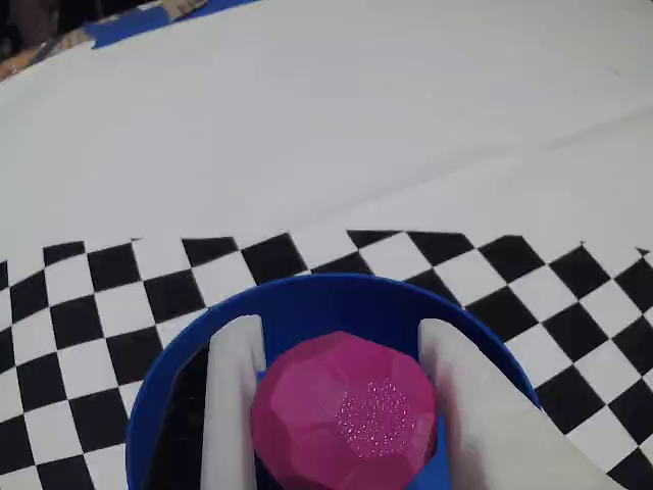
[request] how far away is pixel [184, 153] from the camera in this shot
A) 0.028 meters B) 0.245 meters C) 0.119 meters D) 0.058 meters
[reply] B
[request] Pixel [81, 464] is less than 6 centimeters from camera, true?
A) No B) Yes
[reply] A
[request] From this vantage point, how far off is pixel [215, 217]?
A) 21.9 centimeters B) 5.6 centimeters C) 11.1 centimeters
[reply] A
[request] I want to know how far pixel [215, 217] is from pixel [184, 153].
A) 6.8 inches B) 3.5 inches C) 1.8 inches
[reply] C
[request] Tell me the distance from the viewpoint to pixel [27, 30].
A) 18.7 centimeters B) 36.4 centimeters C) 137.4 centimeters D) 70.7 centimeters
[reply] B
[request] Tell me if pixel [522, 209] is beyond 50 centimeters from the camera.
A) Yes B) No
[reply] B
